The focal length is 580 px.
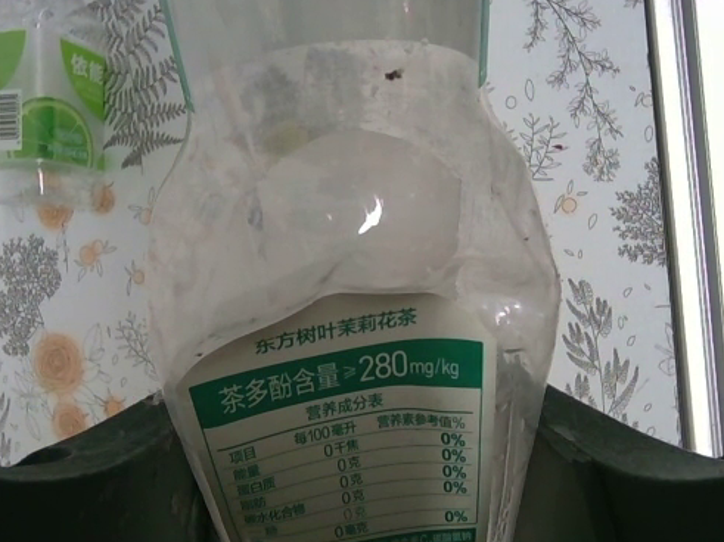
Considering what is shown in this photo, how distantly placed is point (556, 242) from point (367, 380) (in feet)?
0.81

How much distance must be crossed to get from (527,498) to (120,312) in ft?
1.11

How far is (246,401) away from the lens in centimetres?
7.8

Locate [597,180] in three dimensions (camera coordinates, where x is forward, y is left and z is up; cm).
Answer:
(29.7, -12.2, 4.7)

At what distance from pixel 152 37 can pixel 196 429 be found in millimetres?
350

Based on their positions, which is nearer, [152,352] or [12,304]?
[152,352]

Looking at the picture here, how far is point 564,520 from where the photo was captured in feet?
0.24

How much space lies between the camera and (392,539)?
9.1 centimetres

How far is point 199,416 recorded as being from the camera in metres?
0.08

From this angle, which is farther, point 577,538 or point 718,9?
point 718,9

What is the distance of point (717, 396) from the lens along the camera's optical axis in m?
0.28

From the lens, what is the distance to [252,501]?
0.09 metres

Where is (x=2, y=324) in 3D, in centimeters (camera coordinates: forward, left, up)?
(40.2, 25.2, -3.8)

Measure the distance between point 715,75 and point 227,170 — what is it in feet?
0.97

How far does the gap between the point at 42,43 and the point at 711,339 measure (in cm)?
39.3

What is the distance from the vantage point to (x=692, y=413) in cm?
28.7

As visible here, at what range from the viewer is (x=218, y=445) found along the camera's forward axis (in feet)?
0.26

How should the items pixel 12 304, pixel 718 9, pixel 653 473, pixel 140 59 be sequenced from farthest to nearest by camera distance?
pixel 12 304, pixel 140 59, pixel 718 9, pixel 653 473

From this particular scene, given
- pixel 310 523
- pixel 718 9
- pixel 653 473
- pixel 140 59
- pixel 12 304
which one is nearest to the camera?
pixel 653 473

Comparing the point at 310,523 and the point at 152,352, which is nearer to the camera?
the point at 310,523

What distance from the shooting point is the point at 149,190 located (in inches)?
14.48

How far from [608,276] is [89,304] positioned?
12.60 inches

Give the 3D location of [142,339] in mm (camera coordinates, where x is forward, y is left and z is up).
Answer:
(371, 142, -44)
